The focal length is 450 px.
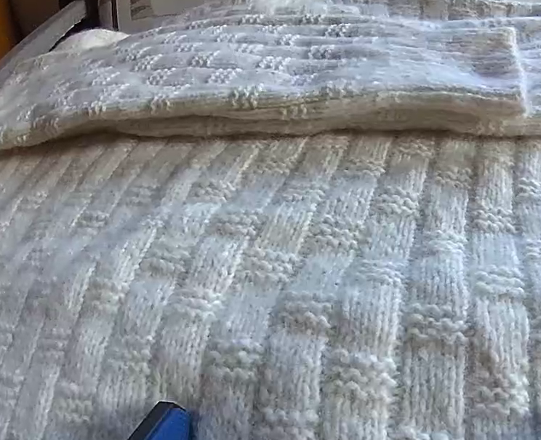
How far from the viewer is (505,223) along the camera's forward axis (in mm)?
131

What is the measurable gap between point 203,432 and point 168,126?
0.468 feet

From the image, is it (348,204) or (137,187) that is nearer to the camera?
(348,204)

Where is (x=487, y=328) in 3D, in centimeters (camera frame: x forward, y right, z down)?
(10.3, 5.5, 2.7)

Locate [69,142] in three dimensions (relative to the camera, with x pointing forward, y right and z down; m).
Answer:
(0.233, -0.115, -0.046)

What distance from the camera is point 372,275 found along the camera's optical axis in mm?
125

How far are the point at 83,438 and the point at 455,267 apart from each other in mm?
120

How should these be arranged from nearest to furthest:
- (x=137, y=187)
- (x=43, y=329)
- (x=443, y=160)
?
(x=43, y=329), (x=443, y=160), (x=137, y=187)

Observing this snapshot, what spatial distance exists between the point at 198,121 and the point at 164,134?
19 millimetres

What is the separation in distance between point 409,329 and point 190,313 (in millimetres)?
63

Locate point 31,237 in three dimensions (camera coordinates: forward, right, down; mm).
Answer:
(181, -109, 4)

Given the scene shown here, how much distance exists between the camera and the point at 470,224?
0.134 m

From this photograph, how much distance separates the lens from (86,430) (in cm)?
11.2

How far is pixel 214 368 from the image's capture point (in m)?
0.115

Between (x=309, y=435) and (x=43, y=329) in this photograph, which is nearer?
(x=309, y=435)

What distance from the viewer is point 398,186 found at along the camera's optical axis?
155mm

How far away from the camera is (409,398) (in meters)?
0.097

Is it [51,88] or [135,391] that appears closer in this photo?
[135,391]

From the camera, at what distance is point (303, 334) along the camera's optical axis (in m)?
0.115

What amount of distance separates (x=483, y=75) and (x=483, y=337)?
0.123 meters

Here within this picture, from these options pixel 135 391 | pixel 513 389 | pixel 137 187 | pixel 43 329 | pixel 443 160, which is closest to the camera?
pixel 513 389

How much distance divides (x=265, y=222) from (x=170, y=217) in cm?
3.8

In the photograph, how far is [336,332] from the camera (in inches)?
4.43
